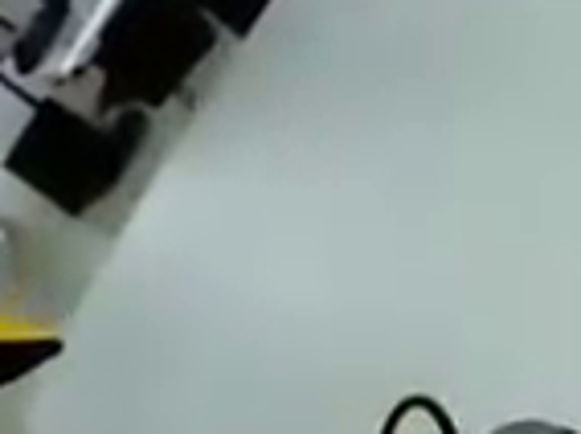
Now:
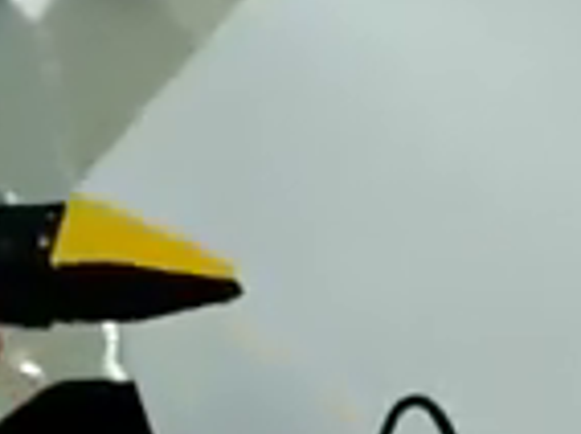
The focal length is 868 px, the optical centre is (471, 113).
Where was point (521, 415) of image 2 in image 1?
out of view
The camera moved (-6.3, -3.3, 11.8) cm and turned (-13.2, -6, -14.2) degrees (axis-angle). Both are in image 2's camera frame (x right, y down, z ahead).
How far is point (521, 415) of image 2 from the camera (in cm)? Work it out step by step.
Same point in image 1: out of view, so can't triangulate
Estimated depth ≈ 20.2 cm
